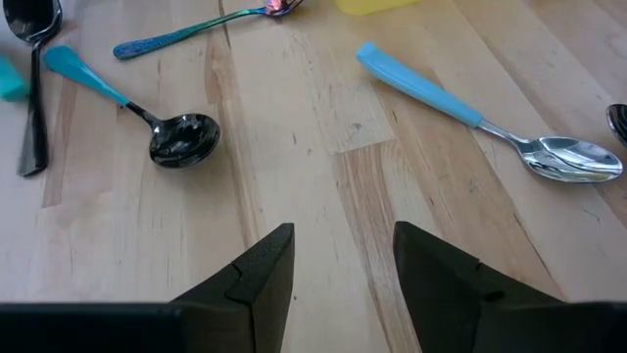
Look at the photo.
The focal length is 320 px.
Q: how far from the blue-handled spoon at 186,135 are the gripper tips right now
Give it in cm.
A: 12
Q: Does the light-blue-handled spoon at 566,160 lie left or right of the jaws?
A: right
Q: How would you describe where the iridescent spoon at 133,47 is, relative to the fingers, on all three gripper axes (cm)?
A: left by 15, up by 7, forward by 17
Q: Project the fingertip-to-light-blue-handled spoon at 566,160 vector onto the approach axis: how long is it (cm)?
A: 6
